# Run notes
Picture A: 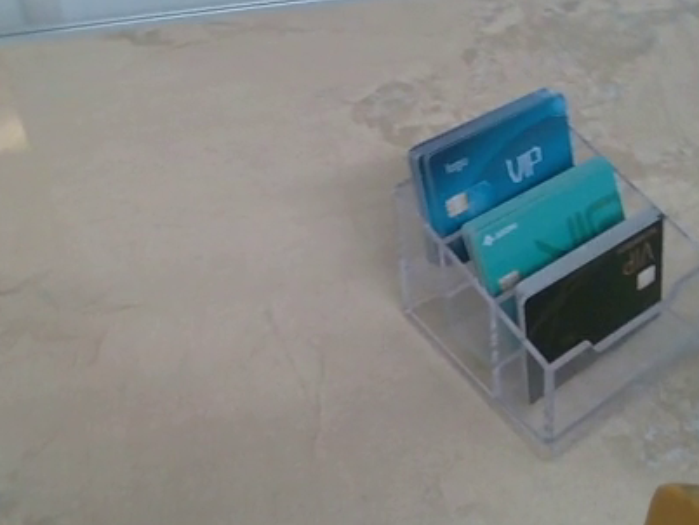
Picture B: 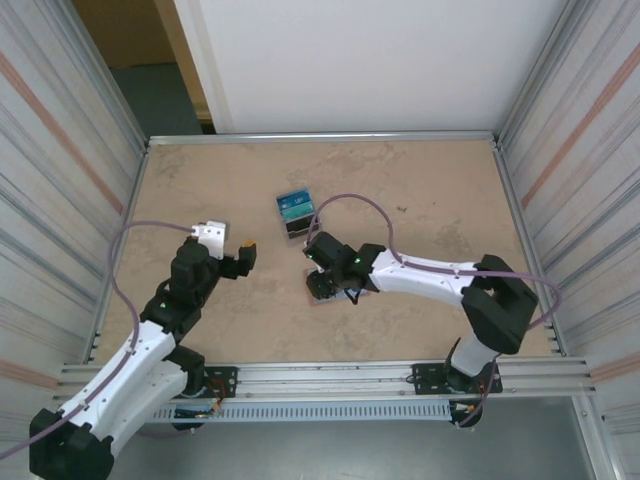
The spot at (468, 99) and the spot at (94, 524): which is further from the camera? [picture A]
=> spot at (468, 99)
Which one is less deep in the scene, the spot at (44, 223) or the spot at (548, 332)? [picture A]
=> spot at (548, 332)
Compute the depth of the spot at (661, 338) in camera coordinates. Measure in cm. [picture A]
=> 33.4
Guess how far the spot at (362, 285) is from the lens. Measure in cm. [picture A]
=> 34.6
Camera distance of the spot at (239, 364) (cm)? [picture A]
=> 31.0
